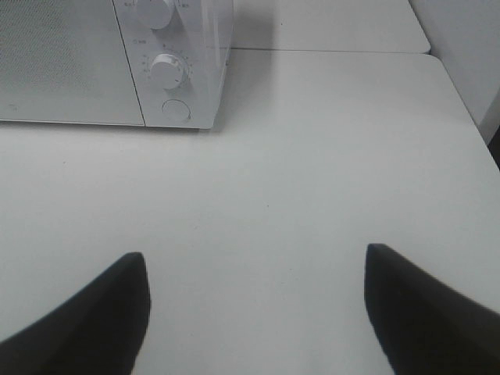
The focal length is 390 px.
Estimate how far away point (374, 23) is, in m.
0.75
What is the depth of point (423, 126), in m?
0.54
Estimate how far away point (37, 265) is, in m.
0.40
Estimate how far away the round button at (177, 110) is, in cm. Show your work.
Real size ≈ 3.5 cm
Edge pixels: (162, 110), (190, 110)
Size in pixels = 190 - 162 = 28 px
Depth = focal length × real size / size in pixels = 390 × 3.5 / 28 = 48.8 cm
